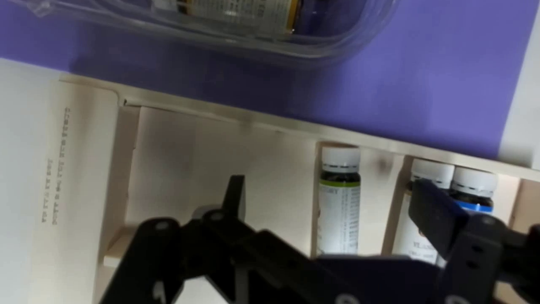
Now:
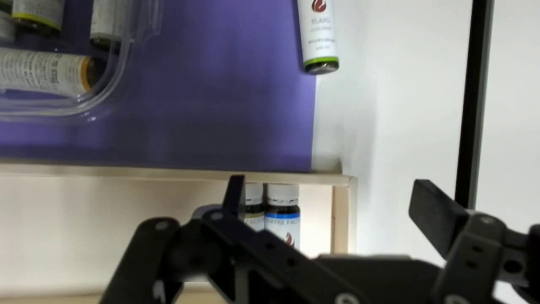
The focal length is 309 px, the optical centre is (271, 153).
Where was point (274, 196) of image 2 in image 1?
[472, 184]
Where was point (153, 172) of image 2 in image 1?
[345, 136]
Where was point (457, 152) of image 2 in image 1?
out of view
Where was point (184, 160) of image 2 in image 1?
[362, 126]
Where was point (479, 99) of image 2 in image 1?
out of view
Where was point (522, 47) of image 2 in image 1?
out of view
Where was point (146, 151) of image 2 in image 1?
[325, 111]
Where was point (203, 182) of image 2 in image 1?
[379, 154]
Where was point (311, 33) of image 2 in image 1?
out of view
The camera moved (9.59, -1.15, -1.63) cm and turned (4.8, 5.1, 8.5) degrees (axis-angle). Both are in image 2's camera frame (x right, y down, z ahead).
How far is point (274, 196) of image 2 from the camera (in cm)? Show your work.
Match in image 1: (472, 184)
Lens distortion: small
With the camera's turn undone = (472, 184) rotated by (-4.8, -5.1, -8.5) degrees = (440, 181)
Shift in x = 440 - 274 = 166 px
Pixels from centre = 440 - 271 = 169 px
Depth = (focal length * move right - pixels from centre * move ahead) / shift = (309 * 9.59 - 169 * (-1.63)) / 166 = (2963.31 - (-275.47)) / 166 = 3238.78 / 166 = 19.5 cm
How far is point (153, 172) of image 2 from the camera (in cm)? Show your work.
Match in image 1: (345, 136)
Lens distortion: small
With the camera's turn undone = (345, 136) rotated by (-4.8, -5.1, -8.5) degrees = (315, 153)
Shift in x = 315 - 153 = 162 px
Pixels from centre = 315 - 271 = 44 px
Depth = (focal length * move right - pixels from centre * move ahead) / shift = (309 * 9.59 - 44 * (-1.63)) / 162 = (2963.31 - (-71.72)) / 162 = 3035.03 / 162 = 18.7 cm
